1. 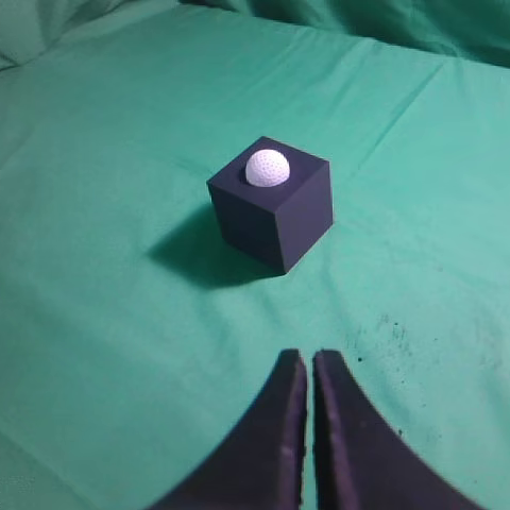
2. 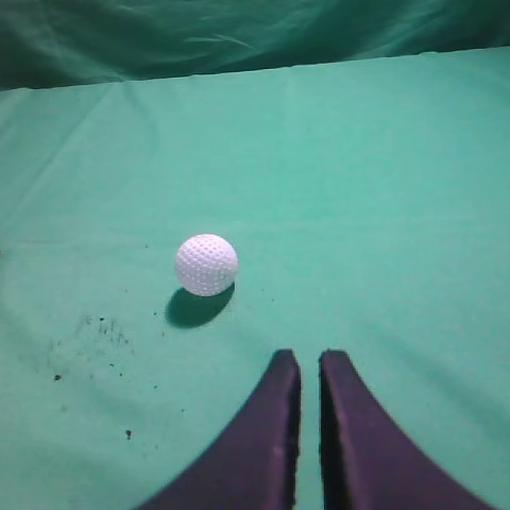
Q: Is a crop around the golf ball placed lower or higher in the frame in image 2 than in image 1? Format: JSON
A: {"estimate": "lower"}
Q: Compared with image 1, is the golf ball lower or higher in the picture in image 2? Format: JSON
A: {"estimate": "lower"}
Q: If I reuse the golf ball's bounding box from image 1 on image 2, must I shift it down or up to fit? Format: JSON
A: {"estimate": "down"}
